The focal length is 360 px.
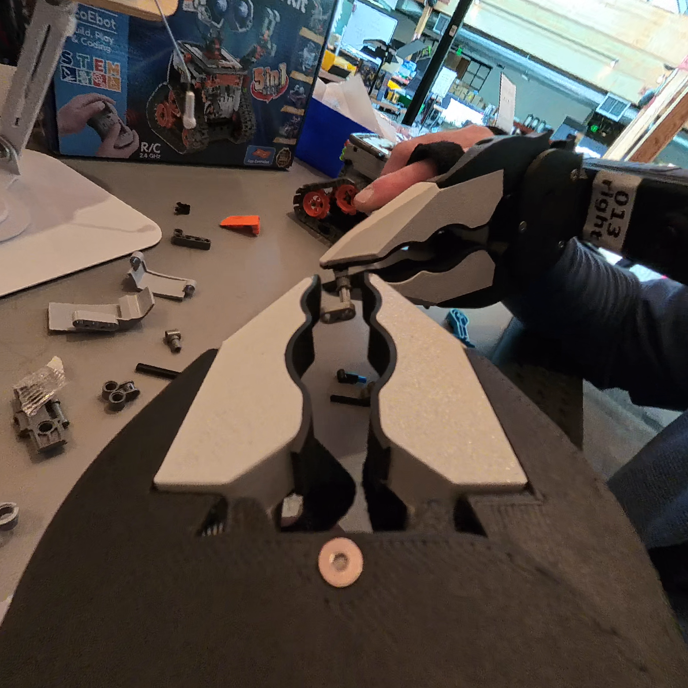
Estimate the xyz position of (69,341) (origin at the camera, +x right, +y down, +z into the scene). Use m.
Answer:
(-0.160, -0.002, 0.206)

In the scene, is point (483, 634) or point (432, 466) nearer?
point (483, 634)

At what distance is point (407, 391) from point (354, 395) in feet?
0.627

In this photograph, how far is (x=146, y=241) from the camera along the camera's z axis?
291mm

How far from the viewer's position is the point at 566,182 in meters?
0.189

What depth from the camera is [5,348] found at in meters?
0.189

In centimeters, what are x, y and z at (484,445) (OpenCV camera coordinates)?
(2.7, 1.9, 7.1)

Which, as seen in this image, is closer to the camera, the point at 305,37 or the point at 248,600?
the point at 248,600

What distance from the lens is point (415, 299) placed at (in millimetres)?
184

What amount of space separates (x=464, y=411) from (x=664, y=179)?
0.166 m

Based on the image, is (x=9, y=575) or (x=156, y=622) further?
(x=9, y=575)

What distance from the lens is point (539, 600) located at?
0.049 metres

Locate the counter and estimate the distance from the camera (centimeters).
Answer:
[268,258], 35.3 centimeters

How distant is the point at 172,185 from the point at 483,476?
42.6cm

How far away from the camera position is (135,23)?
29.5 centimetres

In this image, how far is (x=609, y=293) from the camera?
0.347 m

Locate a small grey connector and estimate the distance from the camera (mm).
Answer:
(338, 311), 145 mm

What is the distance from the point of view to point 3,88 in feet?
1.230

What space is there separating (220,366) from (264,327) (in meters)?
0.019
